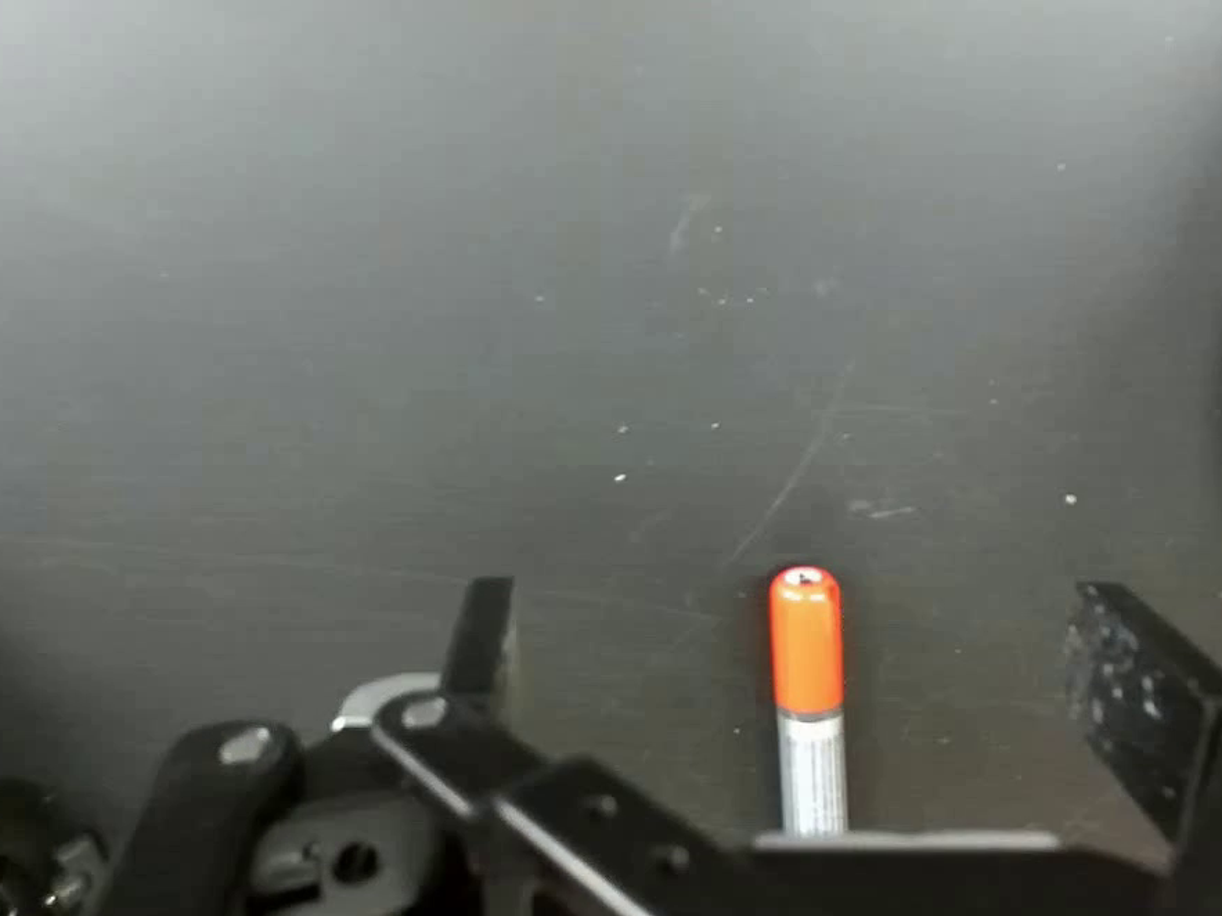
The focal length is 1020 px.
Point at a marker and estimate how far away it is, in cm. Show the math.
Position in the image: (808, 657)
Edges: (774, 702), (843, 700)
Size in pixels = √((843 - 774)² + (702 - 700)²) = 69 px
Actual size ≈ 1.8 cm
Depth = focal length · actual size / size in pixels = 1020 · 1.8 / 69 = 26.6 cm
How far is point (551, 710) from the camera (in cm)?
29.4
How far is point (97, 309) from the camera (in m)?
0.254
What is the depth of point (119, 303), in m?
0.253
